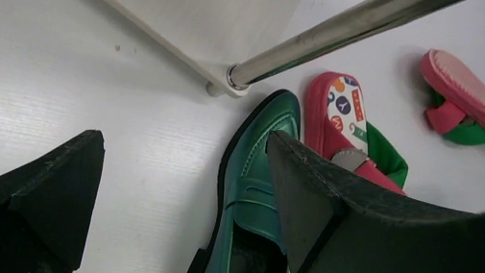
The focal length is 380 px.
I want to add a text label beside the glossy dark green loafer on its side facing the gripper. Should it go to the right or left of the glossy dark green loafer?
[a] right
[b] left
b

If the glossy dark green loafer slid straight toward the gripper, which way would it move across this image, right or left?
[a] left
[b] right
a

